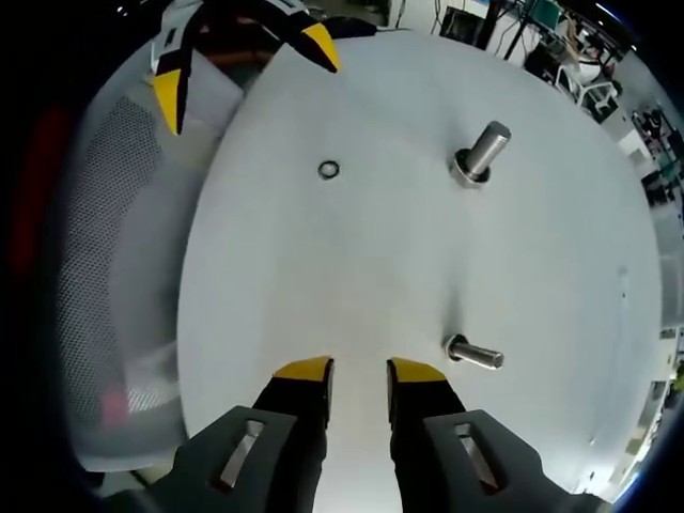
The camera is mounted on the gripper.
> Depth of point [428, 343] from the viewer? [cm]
approximately 14.8 centimetres
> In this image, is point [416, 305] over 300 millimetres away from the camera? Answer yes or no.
no
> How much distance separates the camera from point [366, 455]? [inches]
approximately 5.1 inches
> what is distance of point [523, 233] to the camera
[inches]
approximately 6.5 inches
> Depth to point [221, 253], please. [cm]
approximately 16.5 centimetres
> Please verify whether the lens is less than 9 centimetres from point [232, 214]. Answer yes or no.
no
